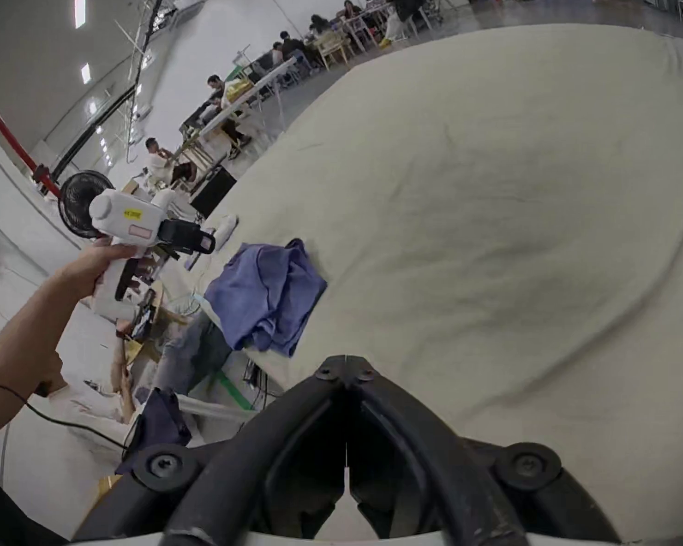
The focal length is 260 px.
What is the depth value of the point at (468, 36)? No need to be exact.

72 cm

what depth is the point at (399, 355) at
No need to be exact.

30 cm

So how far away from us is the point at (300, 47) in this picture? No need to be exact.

406 cm

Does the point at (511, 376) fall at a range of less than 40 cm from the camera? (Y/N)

Y

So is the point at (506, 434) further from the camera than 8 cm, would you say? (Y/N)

Y

